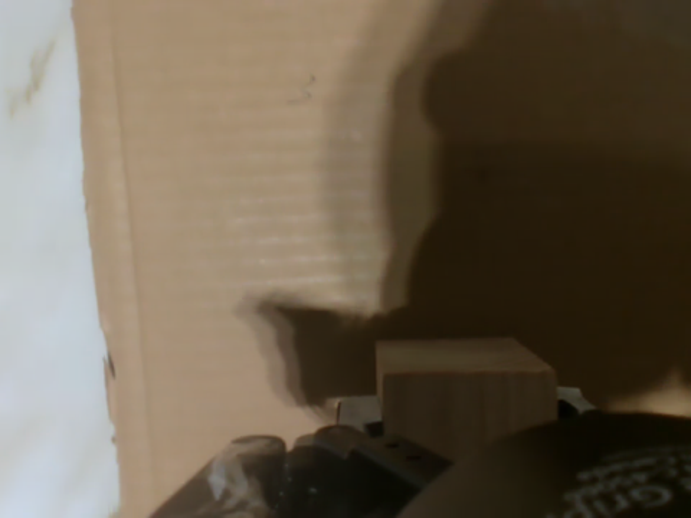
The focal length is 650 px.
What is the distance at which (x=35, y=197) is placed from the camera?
245 millimetres

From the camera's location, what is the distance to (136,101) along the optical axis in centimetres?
23.9

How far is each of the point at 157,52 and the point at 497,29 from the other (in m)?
0.123

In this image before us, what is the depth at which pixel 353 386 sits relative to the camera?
0.821ft

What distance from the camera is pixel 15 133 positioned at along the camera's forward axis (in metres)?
0.242

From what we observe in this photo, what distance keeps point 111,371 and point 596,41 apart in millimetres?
218

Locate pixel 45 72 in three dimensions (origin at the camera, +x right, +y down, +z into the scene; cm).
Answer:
(-11.0, -6.8, 24.0)

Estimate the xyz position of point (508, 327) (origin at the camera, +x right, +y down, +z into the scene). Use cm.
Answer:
(6.2, 2.6, 24.9)

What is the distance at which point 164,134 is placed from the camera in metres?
0.240

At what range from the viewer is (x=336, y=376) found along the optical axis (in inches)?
9.82

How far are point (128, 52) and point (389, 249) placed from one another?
11.9cm

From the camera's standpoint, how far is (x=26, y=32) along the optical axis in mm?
238

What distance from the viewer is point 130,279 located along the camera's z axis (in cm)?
24.5

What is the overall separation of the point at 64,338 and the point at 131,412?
38 mm

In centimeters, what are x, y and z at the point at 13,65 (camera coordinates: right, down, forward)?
(-12.1, -7.1, 24.0)

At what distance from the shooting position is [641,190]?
0.800 ft

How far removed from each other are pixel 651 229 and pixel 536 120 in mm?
60

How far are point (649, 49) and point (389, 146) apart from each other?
10.0cm
